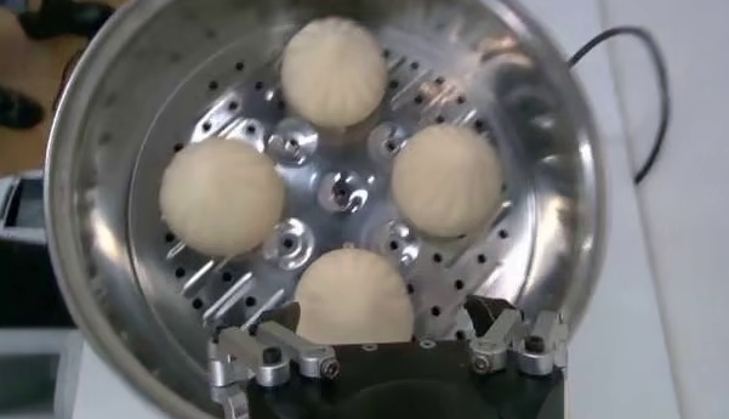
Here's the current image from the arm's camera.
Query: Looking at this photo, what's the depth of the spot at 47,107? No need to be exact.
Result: About 1256 mm from the camera.
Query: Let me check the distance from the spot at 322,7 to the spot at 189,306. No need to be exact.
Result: Just about 225 mm.
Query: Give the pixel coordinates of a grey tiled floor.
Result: I can't spot any grey tiled floor.
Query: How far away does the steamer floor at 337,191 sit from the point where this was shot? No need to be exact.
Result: It's about 282 mm away.
